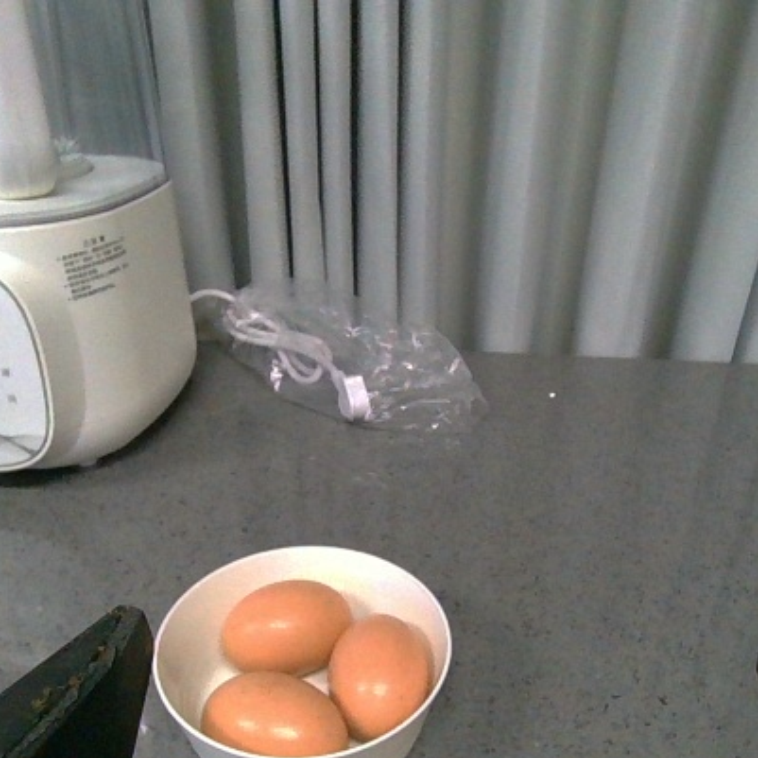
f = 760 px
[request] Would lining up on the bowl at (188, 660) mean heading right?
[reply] no
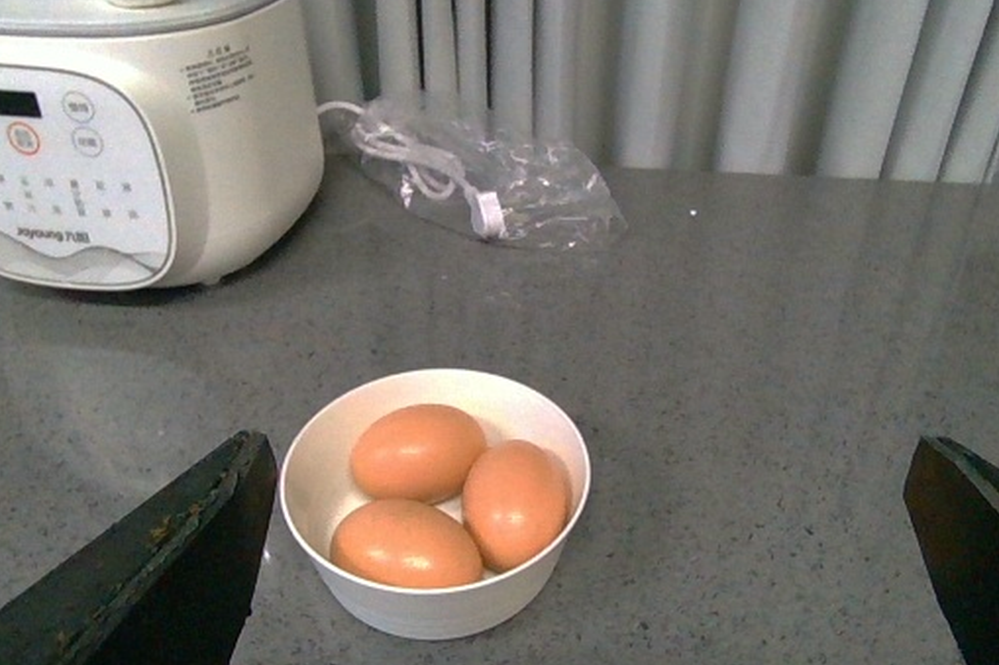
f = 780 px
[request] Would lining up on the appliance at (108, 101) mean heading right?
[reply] no
